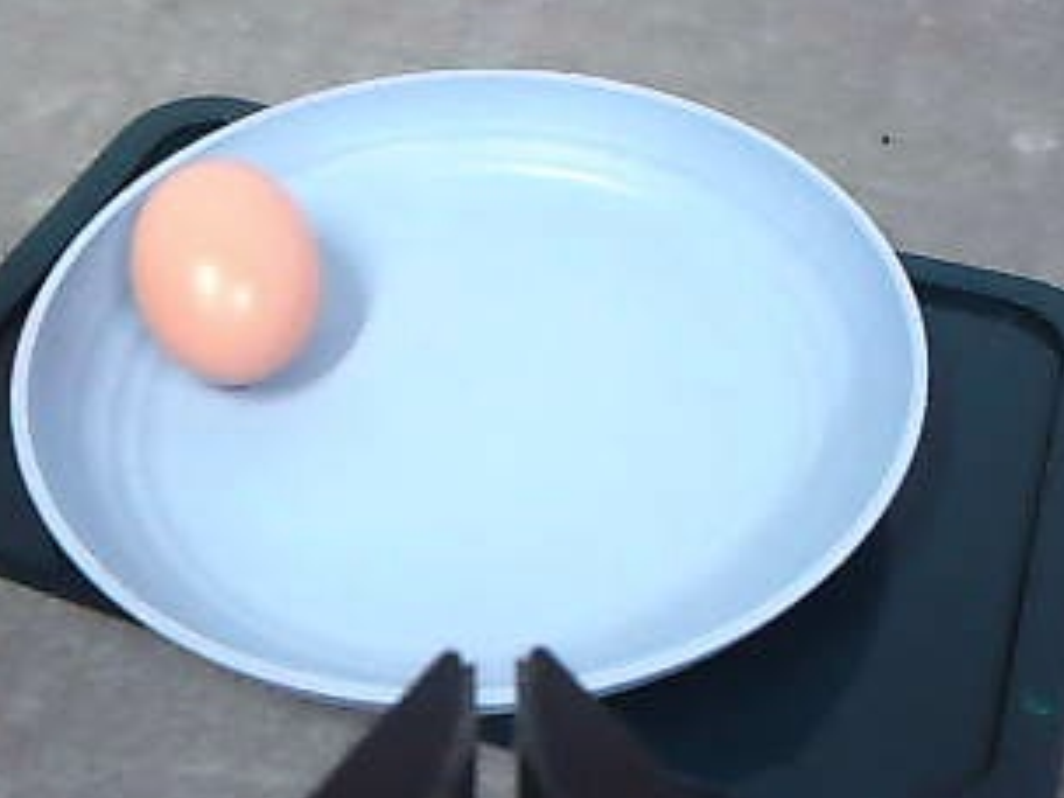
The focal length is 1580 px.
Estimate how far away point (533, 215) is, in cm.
41.2
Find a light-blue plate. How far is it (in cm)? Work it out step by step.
Pixel: (603, 400)
Edges: (12, 390), (925, 390)
Span in the image = 925 - 12 = 913 px
Real span: about 19.5 cm
Depth = focal length * real span / span in the image = 1580 * 19.5 / 913 = 33.7 cm
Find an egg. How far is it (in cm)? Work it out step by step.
Pixel: (222, 236)
Edges: (225, 162), (225, 383)
Span in the image = 383 - 162 = 221 px
Real span: about 5.3 cm
Depth = focal length * real span / span in the image = 1580 * 5.3 / 221 = 37.9 cm
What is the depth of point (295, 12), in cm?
50.5
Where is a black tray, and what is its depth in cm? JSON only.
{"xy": [883, 726], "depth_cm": 31.0}
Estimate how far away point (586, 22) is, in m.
0.500
